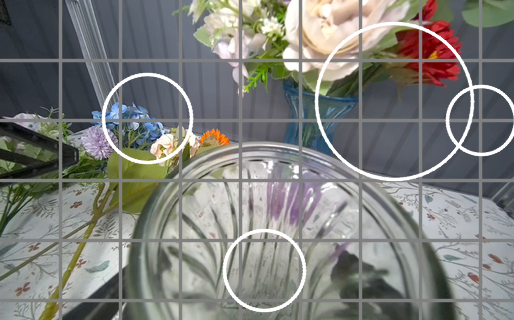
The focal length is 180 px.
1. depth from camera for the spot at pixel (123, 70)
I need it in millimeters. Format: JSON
{"value_mm": 620}
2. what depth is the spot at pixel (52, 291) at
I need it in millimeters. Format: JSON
{"value_mm": 223}
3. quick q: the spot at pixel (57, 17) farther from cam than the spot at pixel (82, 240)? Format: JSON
{"value": true}
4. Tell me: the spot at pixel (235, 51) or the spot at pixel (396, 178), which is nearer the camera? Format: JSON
{"value": "spot at pixel (235, 51)"}
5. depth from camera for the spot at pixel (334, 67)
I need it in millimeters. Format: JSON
{"value_mm": 100}
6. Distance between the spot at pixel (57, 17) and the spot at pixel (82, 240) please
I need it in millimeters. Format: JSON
{"value_mm": 622}
